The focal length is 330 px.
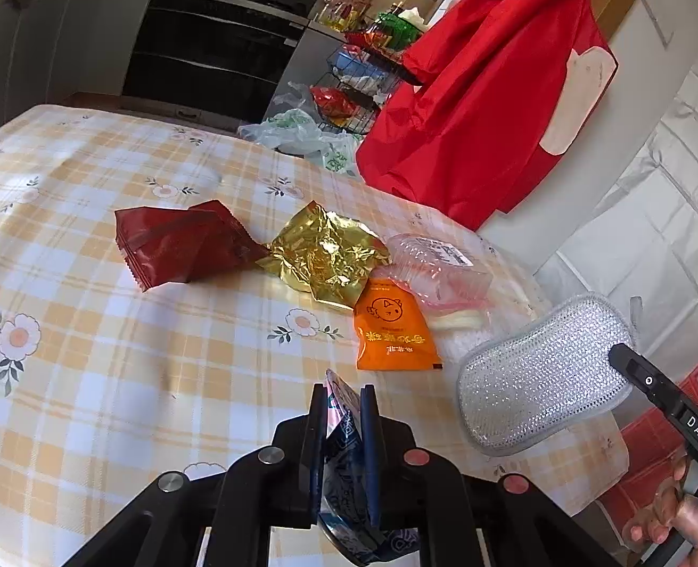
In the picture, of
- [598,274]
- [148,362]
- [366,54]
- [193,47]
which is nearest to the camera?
[148,362]

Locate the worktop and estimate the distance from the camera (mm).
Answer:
[78,381], 146 mm

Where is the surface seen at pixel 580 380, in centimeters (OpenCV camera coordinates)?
(17.1, 6.7, 18.9)

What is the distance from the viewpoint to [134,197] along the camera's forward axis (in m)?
0.282

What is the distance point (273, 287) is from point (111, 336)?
0.150 meters

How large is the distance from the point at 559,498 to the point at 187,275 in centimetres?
45.7

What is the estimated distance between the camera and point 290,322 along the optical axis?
0.894 ft

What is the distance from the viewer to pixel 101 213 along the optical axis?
245mm

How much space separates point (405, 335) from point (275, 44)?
5.776ft

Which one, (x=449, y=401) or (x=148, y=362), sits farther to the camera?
(x=449, y=401)

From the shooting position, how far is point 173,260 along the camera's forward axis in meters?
0.204

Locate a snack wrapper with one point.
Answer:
(344, 434)

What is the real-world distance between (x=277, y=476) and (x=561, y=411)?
0.731 ft

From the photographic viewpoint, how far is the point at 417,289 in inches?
13.37

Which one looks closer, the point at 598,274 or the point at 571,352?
the point at 571,352

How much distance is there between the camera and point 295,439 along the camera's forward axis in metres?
0.080

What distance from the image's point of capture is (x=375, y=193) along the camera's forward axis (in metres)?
0.585

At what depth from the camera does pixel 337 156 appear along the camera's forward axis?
3.581ft

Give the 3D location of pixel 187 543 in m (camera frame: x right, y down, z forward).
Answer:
(-0.033, 0.052, 0.045)
